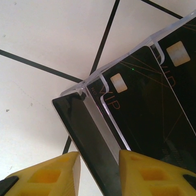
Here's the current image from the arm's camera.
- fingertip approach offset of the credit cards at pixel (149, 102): 12 millimetres
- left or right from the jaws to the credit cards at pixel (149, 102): Right
